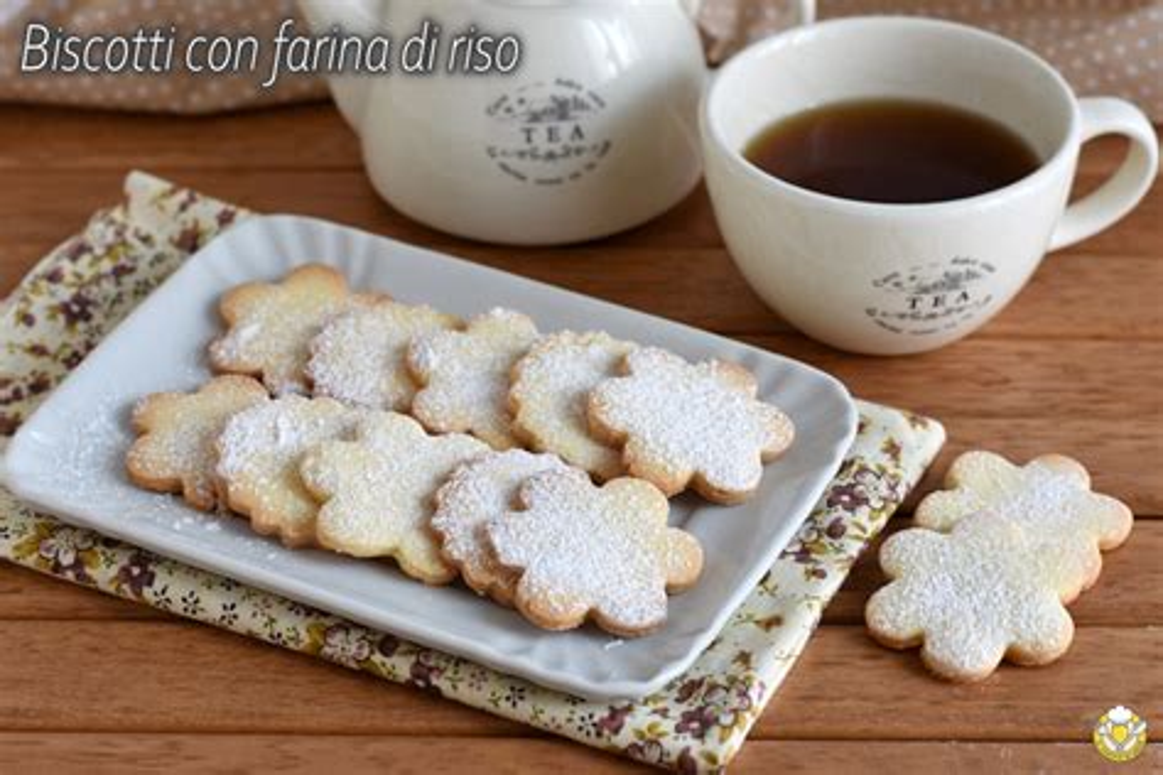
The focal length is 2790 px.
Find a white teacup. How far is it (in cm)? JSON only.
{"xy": [909, 244], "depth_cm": 73.6}
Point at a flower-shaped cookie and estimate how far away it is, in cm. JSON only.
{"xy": [594, 553], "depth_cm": 68.3}
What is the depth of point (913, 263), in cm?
74.2
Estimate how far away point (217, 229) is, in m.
0.83
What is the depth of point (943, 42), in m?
0.80
